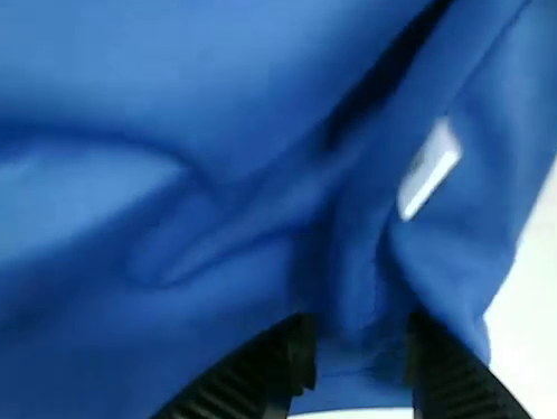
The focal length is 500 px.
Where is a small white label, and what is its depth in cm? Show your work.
Position in the image: (430, 170)
Edges: (400, 219), (453, 131)
Apparent size = √((453 − 400)² + (219 − 131)²) = 103 px
Actual size ≈ 2.4 cm
Distance from the camera = focal length × actual size ÷ apparent size = 500 × 2.4 ÷ 103 = 11.7 cm
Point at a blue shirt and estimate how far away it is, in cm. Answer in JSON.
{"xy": [207, 158], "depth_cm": 11.6}
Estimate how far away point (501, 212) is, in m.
0.133
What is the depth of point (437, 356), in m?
0.113
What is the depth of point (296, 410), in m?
0.164
